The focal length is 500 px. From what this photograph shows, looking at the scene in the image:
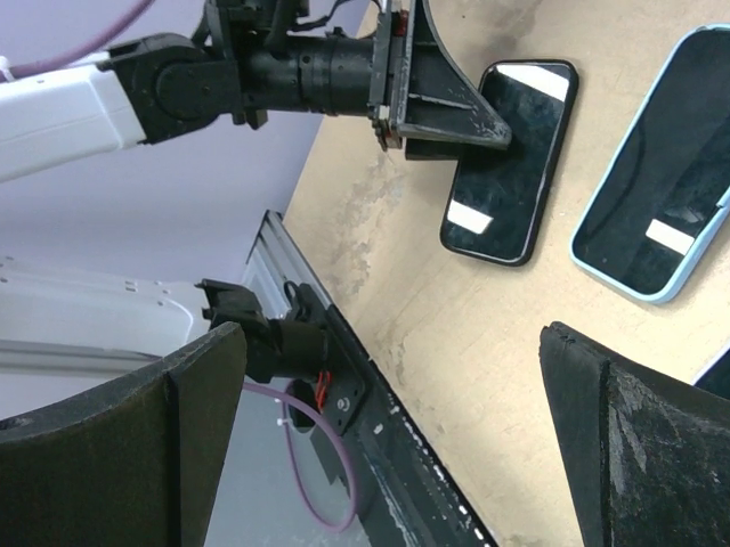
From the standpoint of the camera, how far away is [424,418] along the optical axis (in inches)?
16.52

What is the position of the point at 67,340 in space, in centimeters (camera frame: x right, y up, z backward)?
(-23.8, -5.4, -41.1)

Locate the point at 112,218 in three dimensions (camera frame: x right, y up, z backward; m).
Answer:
(-0.338, 0.074, -0.686)

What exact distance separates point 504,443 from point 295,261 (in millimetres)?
401

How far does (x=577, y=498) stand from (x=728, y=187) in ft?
0.69

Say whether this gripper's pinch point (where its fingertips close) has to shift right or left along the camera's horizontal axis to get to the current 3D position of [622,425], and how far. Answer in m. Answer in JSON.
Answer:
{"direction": "right", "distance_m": 0.041}

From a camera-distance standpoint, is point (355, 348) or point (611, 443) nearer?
point (611, 443)

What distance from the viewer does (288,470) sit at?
0.59m

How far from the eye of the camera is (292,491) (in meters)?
0.57

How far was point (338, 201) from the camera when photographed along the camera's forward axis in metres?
0.61

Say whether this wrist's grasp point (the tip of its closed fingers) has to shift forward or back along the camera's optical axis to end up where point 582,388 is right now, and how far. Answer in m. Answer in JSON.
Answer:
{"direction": "back", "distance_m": 0.037}

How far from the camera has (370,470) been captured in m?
0.46

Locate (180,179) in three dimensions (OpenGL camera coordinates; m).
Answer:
(-0.252, 0.129, -0.699)

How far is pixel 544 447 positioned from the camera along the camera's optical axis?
0.32m

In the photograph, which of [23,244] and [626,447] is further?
[23,244]

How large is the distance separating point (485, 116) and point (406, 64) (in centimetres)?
6.5

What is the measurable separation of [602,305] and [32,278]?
0.41 metres

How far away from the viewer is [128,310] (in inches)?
16.62

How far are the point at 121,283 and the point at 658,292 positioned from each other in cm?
40.9

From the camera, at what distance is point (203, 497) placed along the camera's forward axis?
11.8 cm

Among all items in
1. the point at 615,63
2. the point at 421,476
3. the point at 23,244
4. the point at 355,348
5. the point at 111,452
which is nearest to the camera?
the point at 111,452

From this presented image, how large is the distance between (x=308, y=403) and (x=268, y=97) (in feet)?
1.06

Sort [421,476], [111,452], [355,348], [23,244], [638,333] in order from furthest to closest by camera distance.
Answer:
[23,244] > [355,348] > [421,476] > [638,333] > [111,452]

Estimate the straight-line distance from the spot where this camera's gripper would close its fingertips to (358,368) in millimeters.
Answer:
358

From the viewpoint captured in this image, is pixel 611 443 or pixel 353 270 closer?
pixel 611 443

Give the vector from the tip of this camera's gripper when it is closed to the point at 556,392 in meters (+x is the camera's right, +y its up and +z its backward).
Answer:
(0.044, -0.015, 0.018)

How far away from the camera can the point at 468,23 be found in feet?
1.50
